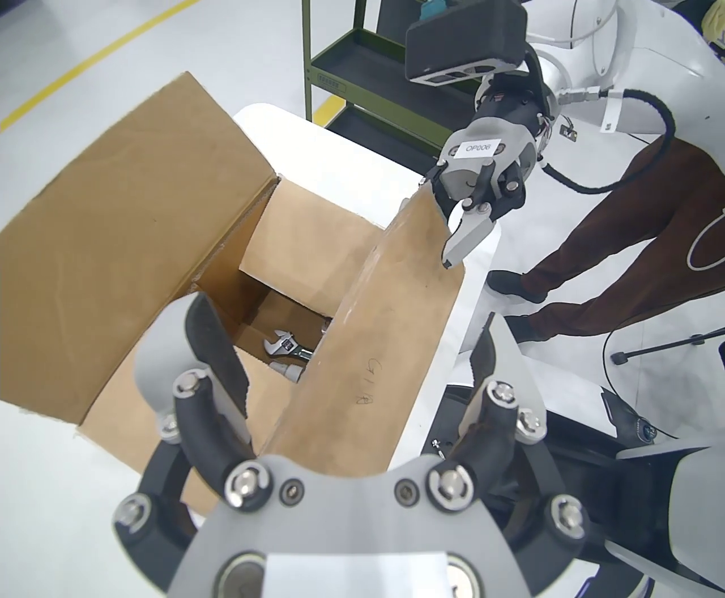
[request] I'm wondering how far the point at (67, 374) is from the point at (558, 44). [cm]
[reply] 48.1 cm
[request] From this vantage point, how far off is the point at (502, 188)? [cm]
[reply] 20.9 cm
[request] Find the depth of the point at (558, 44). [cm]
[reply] 20.2 cm
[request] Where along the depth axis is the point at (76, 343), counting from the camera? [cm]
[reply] 20.1 cm
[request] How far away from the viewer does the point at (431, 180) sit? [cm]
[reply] 23.9 cm
